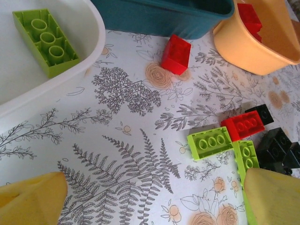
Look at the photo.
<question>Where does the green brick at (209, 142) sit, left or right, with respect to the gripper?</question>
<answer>right</answer>
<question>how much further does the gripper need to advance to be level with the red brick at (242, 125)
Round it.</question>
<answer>approx. 15 centimetres</answer>
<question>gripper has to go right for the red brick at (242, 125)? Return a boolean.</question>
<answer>true</answer>
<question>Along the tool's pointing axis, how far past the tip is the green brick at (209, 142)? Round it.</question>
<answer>approx. 13 centimetres</answer>
